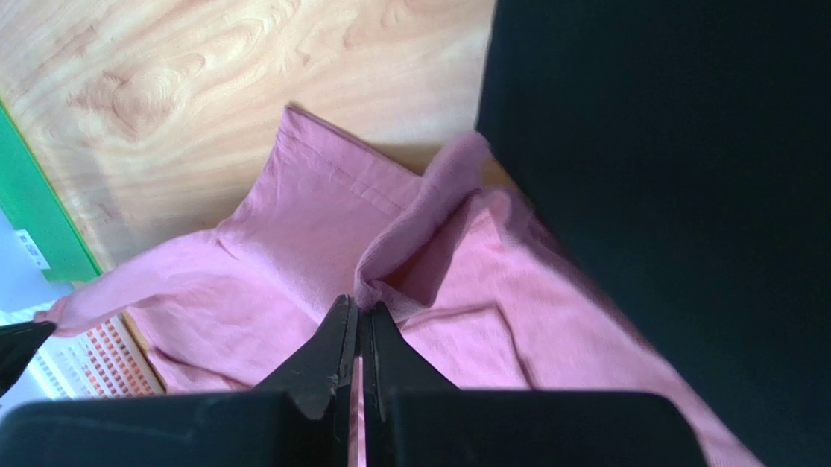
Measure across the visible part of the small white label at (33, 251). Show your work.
Real size: about 7.4 cm
Edge pixels: (19, 229), (45, 269)
Size in the image = sqrt((45 - 19)^2 + (269 - 229)^2) = 48 px
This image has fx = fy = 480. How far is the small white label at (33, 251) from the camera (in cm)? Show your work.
Depth = focal length * real size / size in the image = 480 * 7.4 / 48 = 74.0 cm
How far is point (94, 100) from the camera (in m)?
0.414
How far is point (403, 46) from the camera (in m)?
0.213
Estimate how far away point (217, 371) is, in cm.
54.5
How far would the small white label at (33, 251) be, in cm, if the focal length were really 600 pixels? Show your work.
Depth = focal length * real size / size in the image = 600 * 7.4 / 48 = 92.5 cm
